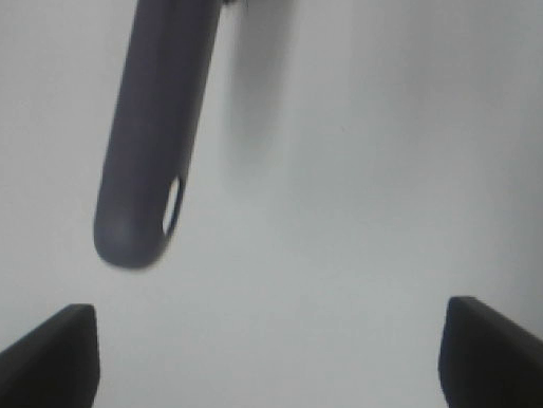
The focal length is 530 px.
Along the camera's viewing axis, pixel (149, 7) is 0.188 m out.
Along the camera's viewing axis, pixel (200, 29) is 0.183 m out.
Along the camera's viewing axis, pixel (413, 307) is 0.333 m out.
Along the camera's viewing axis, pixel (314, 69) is 0.313 m out.
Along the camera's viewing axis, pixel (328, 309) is 0.333 m out.
